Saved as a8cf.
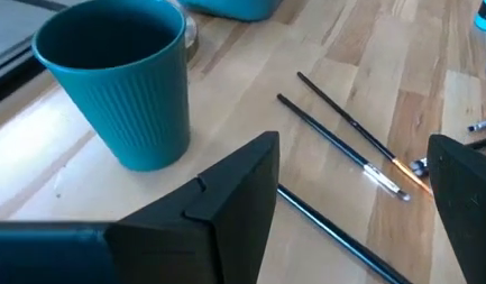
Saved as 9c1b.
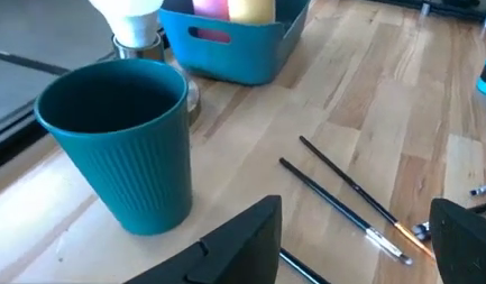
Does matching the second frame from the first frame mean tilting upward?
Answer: yes
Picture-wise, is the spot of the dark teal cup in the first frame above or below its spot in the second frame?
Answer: above
